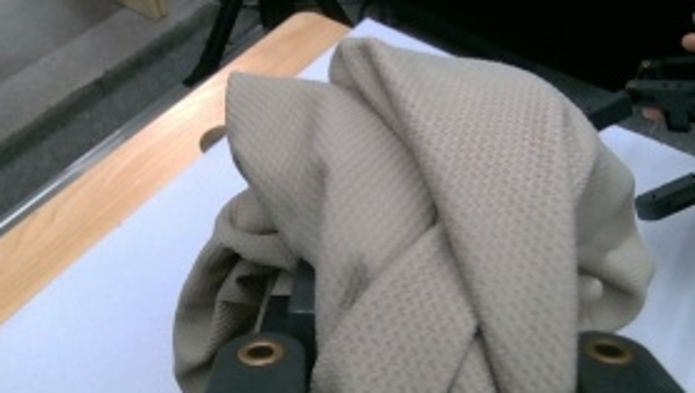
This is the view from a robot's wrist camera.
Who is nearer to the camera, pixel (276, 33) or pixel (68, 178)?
pixel (276, 33)
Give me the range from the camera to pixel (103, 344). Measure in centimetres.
about 42.4 cm
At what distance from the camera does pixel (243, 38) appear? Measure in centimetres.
about 176.2 cm
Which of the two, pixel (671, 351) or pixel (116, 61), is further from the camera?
pixel (116, 61)
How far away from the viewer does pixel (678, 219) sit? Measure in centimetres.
about 50.3 cm
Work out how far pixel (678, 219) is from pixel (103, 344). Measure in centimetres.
about 51.9 cm
